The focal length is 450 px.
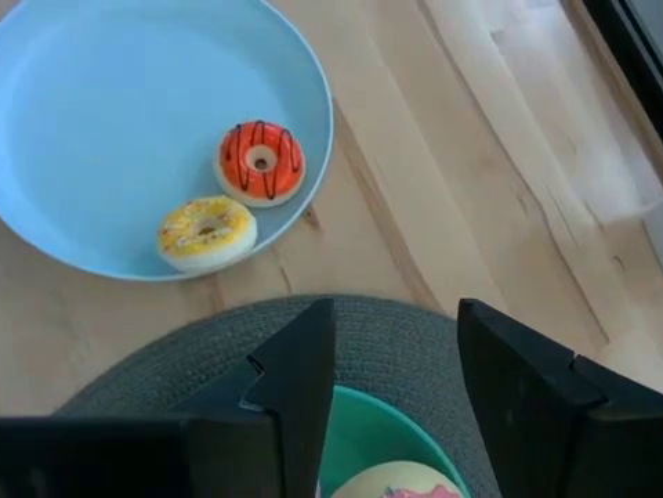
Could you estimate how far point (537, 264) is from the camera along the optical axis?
0.28 m

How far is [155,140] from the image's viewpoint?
0.26 meters

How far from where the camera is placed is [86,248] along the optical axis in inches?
9.35

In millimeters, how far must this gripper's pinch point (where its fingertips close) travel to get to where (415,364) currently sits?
160

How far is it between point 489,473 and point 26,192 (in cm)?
29.1

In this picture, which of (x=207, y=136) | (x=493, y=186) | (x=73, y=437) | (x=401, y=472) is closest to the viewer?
(x=73, y=437)

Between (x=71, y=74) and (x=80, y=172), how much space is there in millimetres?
59

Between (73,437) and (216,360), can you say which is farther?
(216,360)

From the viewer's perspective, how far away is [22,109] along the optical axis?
25.1 centimetres

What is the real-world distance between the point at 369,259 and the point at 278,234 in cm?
5.9

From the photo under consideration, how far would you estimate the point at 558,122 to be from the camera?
313mm

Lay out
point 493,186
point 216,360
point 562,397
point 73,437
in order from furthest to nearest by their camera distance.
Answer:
point 493,186 → point 216,360 → point 562,397 → point 73,437

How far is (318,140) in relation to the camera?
0.27 meters

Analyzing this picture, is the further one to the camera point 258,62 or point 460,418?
point 258,62

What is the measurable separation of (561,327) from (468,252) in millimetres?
77

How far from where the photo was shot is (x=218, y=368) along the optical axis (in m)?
0.24

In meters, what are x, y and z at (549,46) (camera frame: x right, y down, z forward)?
(0.165, -0.153, 0.327)

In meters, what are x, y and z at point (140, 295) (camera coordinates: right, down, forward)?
(-0.100, 0.024, 0.245)

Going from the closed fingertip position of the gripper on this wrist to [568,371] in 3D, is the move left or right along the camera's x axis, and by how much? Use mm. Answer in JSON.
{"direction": "right", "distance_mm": 19}

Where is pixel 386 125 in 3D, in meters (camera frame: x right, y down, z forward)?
(0.036, -0.080, 0.290)

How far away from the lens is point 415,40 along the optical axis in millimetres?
309

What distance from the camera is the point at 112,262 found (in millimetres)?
238

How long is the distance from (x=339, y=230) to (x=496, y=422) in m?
0.19

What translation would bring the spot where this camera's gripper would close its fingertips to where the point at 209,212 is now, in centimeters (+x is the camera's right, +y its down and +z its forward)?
(-7.9, -3.7, 12.1)

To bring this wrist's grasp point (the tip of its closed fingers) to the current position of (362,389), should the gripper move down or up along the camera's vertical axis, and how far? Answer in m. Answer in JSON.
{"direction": "down", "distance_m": 0.059}

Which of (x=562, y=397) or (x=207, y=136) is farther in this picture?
(x=207, y=136)

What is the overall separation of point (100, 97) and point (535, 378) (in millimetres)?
273
